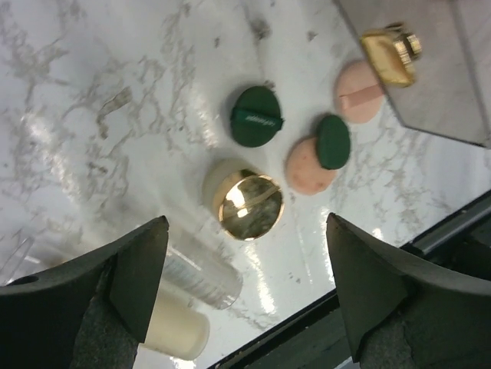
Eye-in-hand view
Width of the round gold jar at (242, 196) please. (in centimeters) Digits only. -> 4.9
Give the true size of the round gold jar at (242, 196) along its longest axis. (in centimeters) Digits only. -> 7.2
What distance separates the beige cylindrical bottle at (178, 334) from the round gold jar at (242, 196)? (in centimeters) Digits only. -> 13.6
